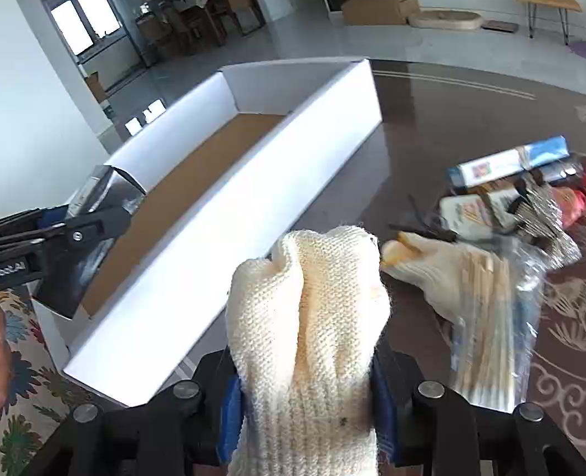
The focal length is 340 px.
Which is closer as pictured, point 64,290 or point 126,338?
point 64,290

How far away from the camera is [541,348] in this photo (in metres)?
0.206

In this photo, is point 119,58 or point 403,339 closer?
point 403,339

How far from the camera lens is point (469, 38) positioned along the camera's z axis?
186.3cm

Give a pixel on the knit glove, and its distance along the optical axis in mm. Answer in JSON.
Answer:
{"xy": [308, 356], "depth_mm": 93}

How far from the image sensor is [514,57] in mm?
1533

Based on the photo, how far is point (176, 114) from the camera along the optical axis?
1.771 ft

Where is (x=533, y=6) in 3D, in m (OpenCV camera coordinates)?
(1.708, -1.674, 1.558)

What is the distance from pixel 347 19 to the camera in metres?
2.570

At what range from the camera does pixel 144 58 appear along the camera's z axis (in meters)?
4.363

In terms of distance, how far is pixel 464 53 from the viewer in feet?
5.641

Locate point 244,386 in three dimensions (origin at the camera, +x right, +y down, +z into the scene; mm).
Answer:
(-14, 42, 90)

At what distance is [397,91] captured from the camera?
53.9 cm

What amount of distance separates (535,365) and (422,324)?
0.103 meters

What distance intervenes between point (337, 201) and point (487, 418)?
34.0 cm

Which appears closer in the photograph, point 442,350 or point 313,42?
point 442,350

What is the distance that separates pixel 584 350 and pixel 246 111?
0.632 m

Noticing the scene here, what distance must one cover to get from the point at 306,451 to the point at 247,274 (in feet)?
0.181
